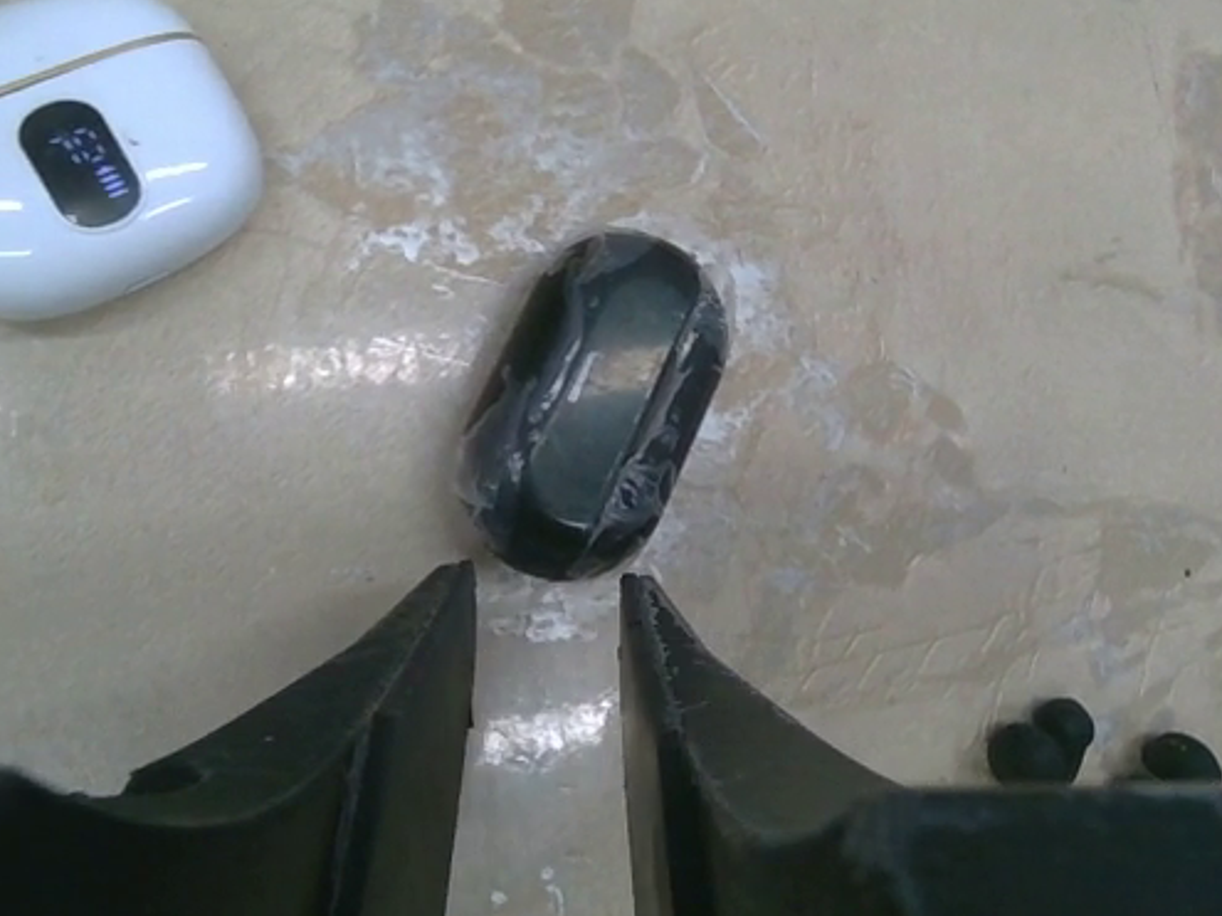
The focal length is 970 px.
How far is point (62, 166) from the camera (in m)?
0.141
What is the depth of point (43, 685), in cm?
15.7
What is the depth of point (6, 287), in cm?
14.2
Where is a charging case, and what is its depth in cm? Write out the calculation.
Location: (58, 151)
Opposite edges: (0, 8), (115, 294)
Span in pixels = √((115 - 0)² + (294 - 8)²) = 308 px
Physical span ≈ 4.4 cm
Distance from the camera = focal length · physical span / span in pixels = 970 · 4.4 / 308 = 13.9 cm
